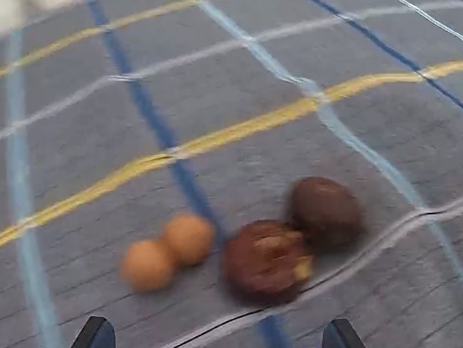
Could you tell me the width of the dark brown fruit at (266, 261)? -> 4.0 cm
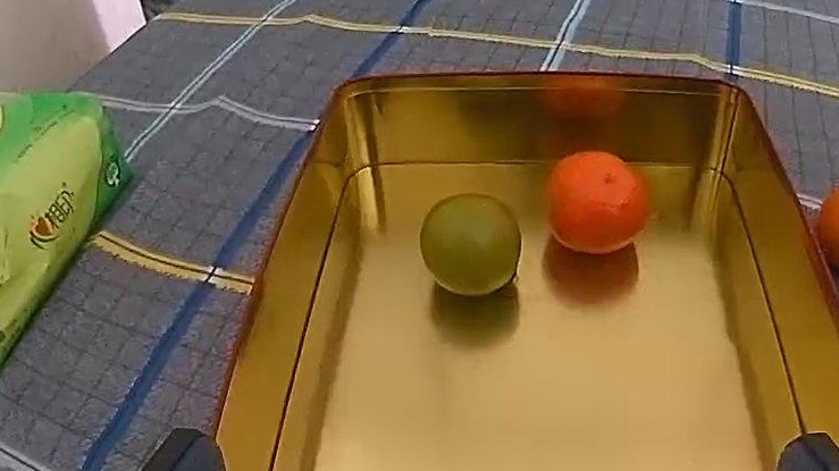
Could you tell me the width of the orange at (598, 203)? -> 3.9 cm
